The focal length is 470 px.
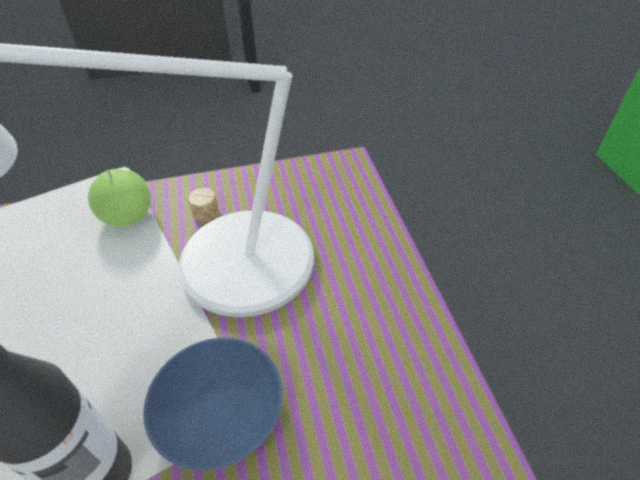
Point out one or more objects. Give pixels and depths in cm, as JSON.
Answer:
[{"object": "bowl", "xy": [212, 404], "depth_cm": 43.8}]

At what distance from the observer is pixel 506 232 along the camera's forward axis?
1670 millimetres

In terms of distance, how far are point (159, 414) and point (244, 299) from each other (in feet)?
0.452

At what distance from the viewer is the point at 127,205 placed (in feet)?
1.844

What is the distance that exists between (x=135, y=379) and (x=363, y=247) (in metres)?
0.288

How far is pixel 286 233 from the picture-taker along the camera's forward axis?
56.7 centimetres

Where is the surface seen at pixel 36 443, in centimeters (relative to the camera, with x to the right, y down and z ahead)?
(-17.4, 12.5, 29.1)

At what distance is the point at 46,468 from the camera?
31.2cm

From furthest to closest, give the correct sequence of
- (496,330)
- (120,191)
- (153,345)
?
(496,330) → (120,191) → (153,345)

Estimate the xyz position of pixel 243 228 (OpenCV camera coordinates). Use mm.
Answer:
(-92, -14, 573)

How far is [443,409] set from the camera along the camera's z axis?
43.7 centimetres

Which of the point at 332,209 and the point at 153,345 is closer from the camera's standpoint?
the point at 153,345

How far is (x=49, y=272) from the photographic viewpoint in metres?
0.554

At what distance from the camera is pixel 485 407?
1.436 feet

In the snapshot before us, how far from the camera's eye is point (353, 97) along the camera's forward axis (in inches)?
90.35

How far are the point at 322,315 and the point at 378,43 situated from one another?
250.2 centimetres

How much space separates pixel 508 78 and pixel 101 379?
96.50 inches

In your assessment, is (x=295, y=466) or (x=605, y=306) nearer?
(x=295, y=466)
